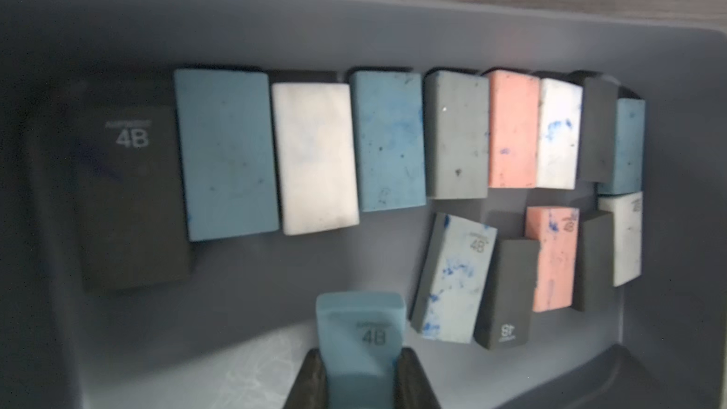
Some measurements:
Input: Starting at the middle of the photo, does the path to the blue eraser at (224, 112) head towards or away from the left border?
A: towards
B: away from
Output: A: towards
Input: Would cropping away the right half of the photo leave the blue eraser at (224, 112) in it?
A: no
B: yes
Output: B: yes
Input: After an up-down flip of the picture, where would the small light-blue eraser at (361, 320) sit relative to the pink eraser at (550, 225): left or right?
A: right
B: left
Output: B: left
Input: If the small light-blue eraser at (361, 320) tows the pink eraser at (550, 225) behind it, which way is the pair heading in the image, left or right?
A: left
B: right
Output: A: left
